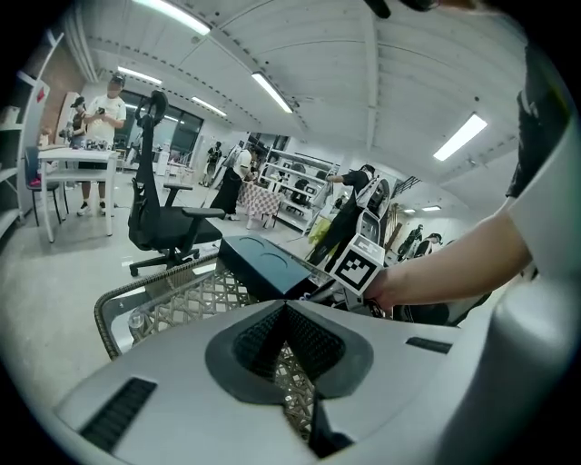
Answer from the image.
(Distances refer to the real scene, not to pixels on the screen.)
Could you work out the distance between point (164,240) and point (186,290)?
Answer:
562 mm
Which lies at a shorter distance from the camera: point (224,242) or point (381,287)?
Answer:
point (381,287)
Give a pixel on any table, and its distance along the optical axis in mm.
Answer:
(172,299), 219 mm
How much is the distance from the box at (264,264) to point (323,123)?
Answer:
4054 mm
